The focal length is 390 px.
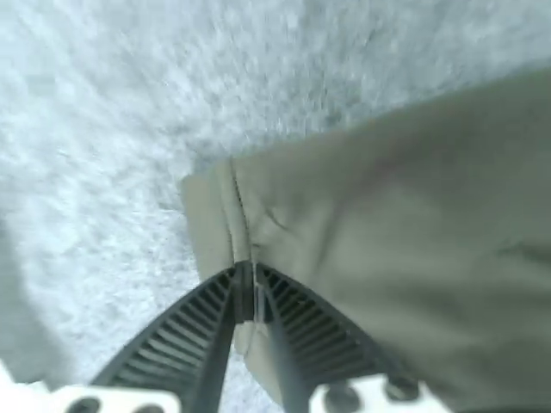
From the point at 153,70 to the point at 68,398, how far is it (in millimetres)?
115

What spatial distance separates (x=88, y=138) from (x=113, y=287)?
0.217 feet

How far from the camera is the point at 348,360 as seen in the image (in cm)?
8.7

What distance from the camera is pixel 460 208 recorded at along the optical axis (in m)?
0.151

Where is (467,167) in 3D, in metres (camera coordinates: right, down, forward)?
(0.075, -0.014, 0.149)

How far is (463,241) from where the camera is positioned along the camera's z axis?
0.153 meters

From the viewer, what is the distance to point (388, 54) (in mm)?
148

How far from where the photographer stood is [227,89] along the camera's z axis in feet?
0.496

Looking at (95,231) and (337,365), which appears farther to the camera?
(95,231)

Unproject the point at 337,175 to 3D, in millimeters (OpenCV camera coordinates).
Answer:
(27, -11, 151)

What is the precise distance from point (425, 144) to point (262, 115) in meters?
0.063

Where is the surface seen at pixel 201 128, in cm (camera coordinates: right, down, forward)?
(-2.7, -3.0, 15.5)

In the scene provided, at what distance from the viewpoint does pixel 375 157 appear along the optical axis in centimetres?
14.9

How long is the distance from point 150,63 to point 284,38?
0.051 meters

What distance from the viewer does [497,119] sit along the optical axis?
14.4cm

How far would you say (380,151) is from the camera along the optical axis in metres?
0.149

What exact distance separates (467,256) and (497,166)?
36mm

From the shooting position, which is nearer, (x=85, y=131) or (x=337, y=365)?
(x=337, y=365)

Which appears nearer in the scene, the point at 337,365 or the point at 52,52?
the point at 337,365

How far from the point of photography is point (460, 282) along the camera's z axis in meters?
0.156

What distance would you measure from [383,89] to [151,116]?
0.298 feet
